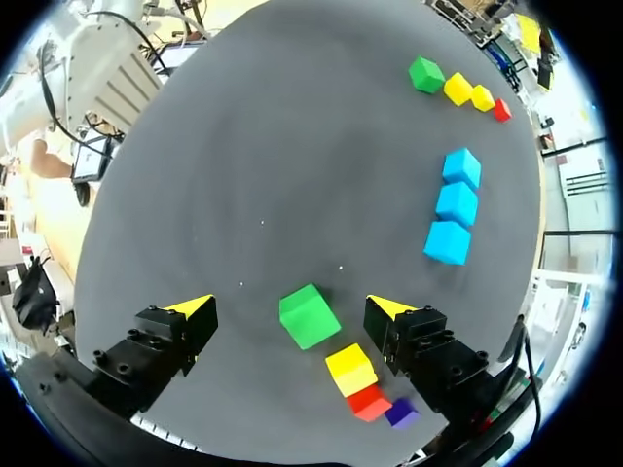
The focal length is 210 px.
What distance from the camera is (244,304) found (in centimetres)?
14.4

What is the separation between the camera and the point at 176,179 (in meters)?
0.140

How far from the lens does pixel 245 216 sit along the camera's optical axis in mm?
145

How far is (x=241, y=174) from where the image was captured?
14.5 centimetres

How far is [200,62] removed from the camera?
142 millimetres

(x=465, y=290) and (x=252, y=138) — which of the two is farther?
(x=465, y=290)

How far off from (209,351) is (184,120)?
7.85 inches

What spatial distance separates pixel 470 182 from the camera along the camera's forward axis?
0.451 feet

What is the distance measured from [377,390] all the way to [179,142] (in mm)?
283

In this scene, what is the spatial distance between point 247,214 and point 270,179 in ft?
0.099

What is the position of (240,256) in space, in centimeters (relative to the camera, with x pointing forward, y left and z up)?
(14.4, 4.0, -2.2)

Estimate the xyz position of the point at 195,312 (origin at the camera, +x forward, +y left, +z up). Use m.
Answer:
(0.079, 0.046, -0.039)

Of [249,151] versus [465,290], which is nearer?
[249,151]

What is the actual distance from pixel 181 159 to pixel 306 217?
110 mm

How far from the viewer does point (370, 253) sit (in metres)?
0.154

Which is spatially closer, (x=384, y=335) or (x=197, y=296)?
(x=384, y=335)

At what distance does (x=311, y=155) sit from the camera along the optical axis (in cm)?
15.1

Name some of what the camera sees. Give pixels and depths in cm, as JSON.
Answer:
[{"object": "small green cube", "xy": [311, 315], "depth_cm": 11.7}]
